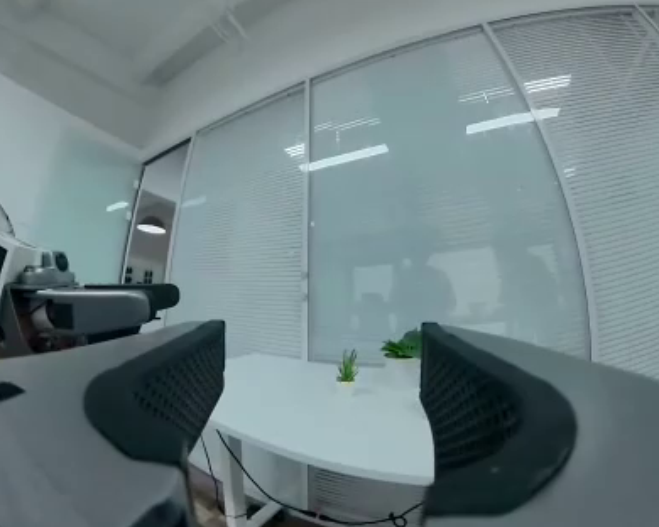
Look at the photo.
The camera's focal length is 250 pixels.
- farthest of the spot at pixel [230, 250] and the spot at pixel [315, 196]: the spot at pixel [230, 250]
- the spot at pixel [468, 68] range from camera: 0.874 meters
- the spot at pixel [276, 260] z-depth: 1.198 meters
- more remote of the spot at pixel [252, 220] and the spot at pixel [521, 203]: the spot at pixel [252, 220]
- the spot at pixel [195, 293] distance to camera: 1.414 meters
